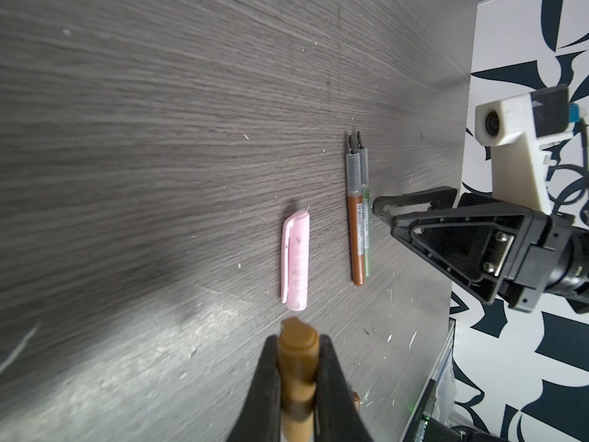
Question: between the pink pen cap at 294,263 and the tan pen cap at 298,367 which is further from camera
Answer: the pink pen cap

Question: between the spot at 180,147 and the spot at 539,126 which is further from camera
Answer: the spot at 539,126

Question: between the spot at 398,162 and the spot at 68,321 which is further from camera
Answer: the spot at 398,162

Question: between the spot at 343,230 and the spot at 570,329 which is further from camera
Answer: the spot at 570,329

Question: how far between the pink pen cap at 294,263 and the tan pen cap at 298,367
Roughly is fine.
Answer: around 0.08 m

